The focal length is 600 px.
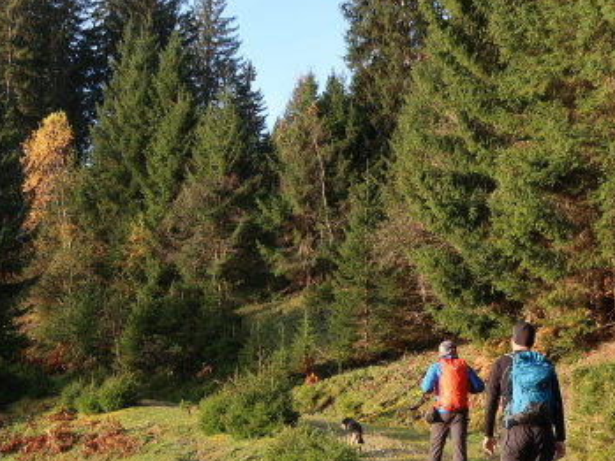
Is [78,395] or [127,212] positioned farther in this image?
[127,212]

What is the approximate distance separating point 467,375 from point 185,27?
188 ft

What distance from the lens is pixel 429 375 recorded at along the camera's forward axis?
7.53 m

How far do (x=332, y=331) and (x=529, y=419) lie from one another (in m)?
22.7

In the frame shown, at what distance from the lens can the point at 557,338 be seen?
56.1 ft

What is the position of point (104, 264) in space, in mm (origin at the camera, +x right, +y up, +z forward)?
(-11370, -2088, 34741)

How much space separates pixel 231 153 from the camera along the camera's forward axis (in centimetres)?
3711

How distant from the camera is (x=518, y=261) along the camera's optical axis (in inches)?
722

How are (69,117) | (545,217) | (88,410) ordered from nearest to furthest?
(545,217) < (88,410) < (69,117)

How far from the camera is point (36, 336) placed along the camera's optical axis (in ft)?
96.7

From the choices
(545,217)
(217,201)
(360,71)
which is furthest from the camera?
(360,71)

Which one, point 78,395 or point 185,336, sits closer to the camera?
point 78,395

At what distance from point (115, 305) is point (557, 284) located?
20.0 meters

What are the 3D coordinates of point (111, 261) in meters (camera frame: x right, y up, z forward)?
(-11.38, -1.96, 36.02)

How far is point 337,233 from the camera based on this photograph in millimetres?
35917

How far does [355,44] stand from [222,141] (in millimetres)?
12156

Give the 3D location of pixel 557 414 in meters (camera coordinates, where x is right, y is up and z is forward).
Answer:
(2.40, -1.76, 5.41)

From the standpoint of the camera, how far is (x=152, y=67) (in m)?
47.8

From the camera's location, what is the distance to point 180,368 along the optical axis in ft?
98.0

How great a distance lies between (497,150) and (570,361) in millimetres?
7181

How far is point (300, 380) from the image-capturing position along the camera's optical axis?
90.8 feet

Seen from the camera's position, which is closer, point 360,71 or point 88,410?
point 88,410

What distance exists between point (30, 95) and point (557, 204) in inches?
1721
